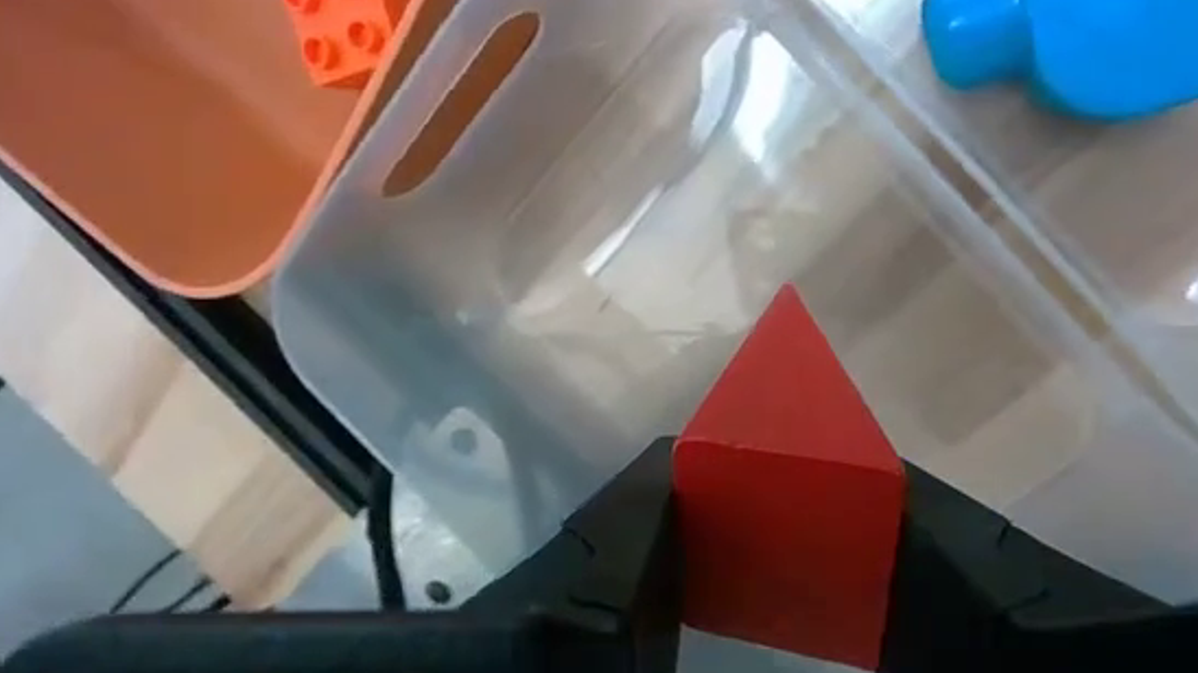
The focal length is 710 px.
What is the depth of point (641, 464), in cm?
9.5
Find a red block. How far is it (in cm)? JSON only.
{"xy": [785, 494], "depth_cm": 7.9}
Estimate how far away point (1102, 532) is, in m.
0.218
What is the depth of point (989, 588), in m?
0.062
